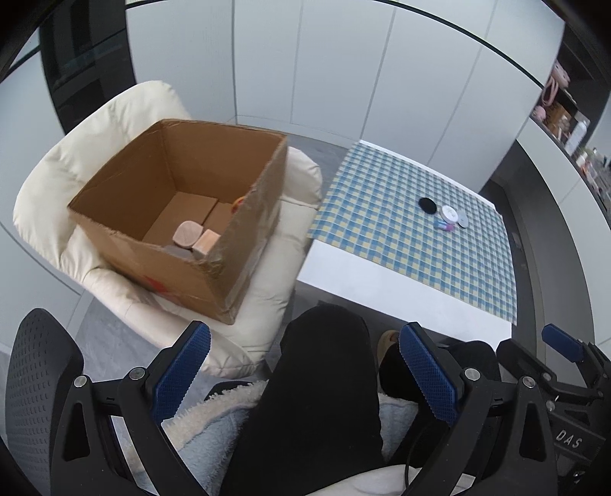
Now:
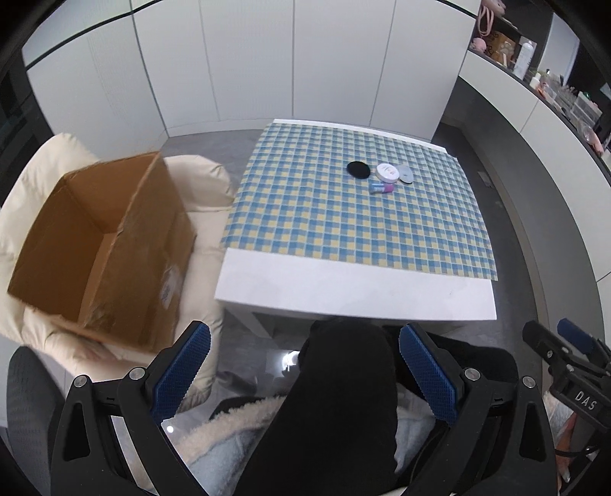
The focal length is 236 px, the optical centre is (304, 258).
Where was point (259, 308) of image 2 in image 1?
[334, 297]
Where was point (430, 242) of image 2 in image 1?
[473, 279]
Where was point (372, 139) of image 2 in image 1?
[439, 182]
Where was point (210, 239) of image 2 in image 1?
[291, 228]
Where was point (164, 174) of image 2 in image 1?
[285, 157]
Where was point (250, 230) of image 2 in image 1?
[337, 230]
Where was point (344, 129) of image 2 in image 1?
[418, 167]
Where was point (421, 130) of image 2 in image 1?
[471, 183]
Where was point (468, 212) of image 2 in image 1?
[503, 264]
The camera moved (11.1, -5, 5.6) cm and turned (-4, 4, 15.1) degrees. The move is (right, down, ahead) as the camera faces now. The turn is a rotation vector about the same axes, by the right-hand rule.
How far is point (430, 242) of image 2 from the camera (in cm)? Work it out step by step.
In image 1: (473, 279)
Lens distortion: too large to triangulate
Depth by eye ≈ 42.3 cm
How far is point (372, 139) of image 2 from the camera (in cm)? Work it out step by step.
In image 1: (439, 182)
Lens distortion: too large to triangulate
Depth by eye ≈ 57.4 cm
